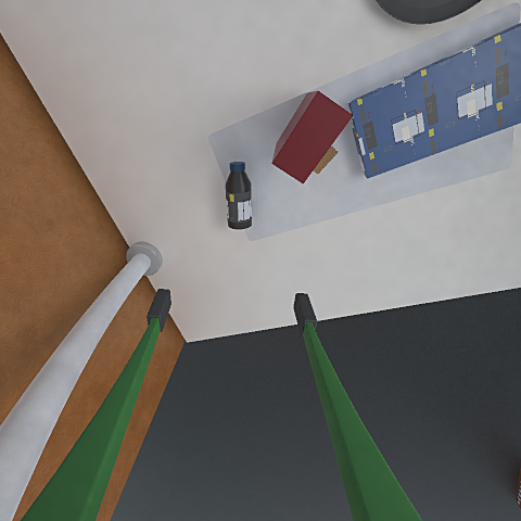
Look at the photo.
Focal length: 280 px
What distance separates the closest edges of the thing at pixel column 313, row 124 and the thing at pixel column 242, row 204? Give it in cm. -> 6.6
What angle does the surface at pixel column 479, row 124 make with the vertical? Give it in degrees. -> 90
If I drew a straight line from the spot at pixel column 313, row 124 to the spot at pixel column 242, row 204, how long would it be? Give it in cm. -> 23.7
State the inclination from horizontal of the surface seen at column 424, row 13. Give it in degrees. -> 25
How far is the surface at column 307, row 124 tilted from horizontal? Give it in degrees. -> 0
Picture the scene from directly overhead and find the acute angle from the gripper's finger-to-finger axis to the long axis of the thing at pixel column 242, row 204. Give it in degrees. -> 86
